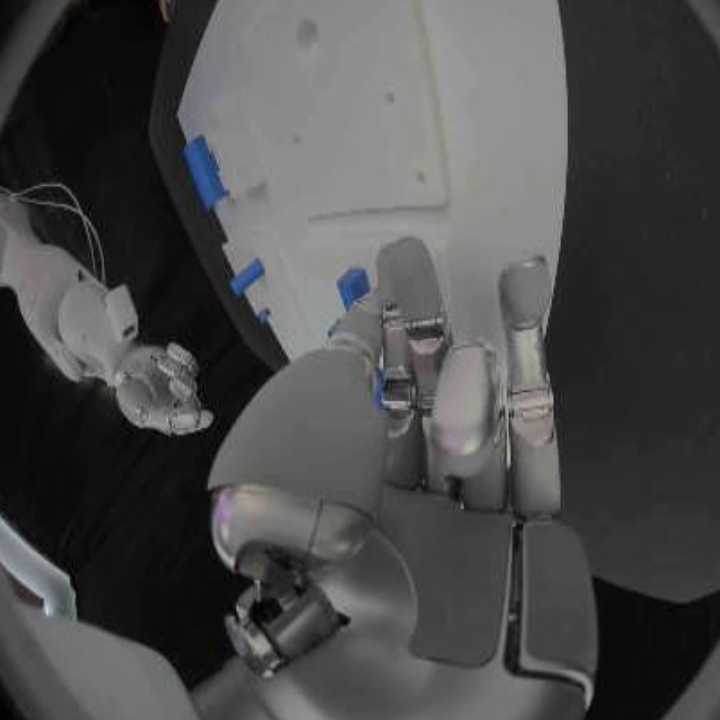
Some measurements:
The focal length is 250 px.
Operator: What depth would a depth sensor at the camera report for the spot at 323,326 in mm?
Robot: 254 millimeters.
Operator: Quick one: depth of the spot at 335,154 in mm?
Robot: 113 millimeters.
Operator: So how far away from us is the task board at pixel 421,117 in this picture in mm?
Robot: 76 millimeters.
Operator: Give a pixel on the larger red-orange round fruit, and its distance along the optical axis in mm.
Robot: Larger red-orange round fruit not visible.
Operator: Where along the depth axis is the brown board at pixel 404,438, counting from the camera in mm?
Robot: Can't see any brown board.
